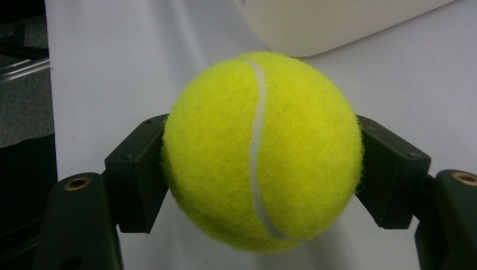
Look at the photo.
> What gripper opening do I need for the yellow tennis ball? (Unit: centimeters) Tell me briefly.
Around 6 centimeters across.
